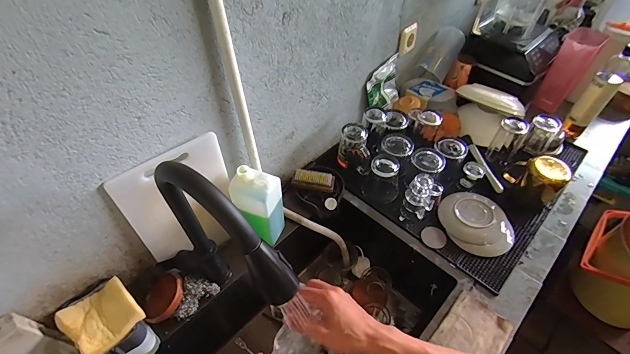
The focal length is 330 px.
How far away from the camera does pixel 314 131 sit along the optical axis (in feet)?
2.896

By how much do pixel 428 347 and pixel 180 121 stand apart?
0.511 meters

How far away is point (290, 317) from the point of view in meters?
0.474

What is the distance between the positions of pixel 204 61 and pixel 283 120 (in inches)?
10.25

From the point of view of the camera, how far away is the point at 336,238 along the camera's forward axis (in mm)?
840

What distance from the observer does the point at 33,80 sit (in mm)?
376

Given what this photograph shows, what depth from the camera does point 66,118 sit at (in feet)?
1.384

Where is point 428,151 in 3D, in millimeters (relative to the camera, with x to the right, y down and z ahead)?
(294, -67, 853)

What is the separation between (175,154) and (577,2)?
4.726 ft

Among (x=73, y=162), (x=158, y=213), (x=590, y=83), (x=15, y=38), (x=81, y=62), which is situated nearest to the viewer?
(x=15, y=38)

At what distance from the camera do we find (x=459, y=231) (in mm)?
775

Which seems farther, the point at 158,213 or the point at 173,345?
the point at 173,345

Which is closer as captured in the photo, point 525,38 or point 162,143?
point 162,143

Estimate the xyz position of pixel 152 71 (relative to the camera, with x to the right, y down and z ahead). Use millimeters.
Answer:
(-234, -151, 472)

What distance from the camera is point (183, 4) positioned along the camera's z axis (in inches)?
17.96

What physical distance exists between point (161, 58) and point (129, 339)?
0.455 meters

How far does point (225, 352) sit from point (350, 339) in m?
0.678

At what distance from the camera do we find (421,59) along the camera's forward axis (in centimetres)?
115.0

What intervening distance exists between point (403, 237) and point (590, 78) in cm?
77.6

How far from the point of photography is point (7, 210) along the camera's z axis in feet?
1.399

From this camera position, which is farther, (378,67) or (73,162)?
(378,67)

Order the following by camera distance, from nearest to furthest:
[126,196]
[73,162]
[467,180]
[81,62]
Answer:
[81,62] < [73,162] < [126,196] < [467,180]

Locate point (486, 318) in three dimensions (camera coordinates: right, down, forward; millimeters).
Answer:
(346, 287, 660)
